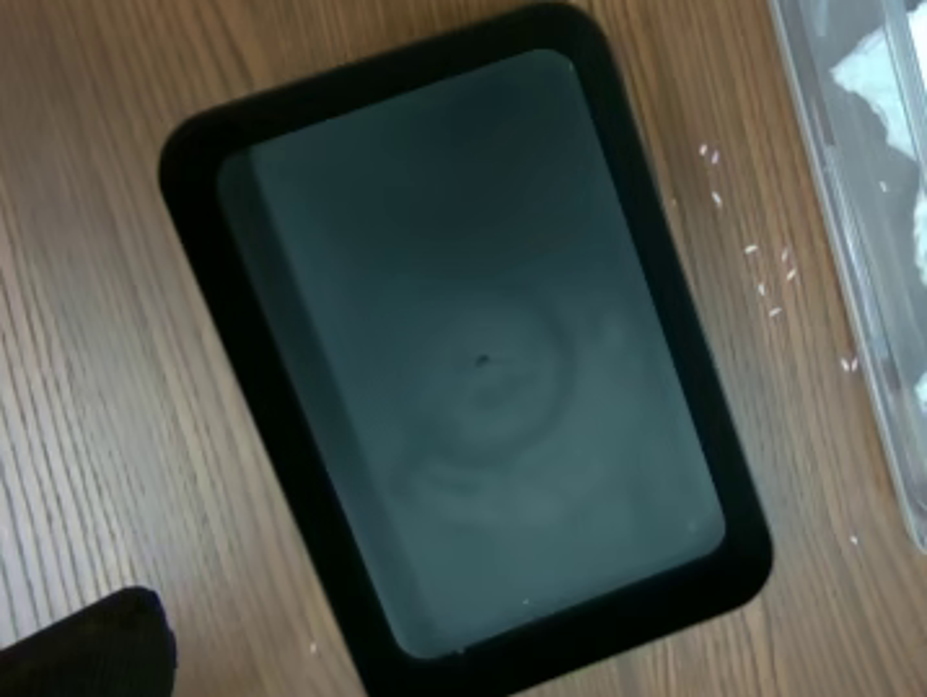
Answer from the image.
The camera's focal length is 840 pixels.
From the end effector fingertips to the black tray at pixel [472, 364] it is 29.6 cm.
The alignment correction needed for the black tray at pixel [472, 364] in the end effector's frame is 4.8 cm to the left and 10.8 cm down.
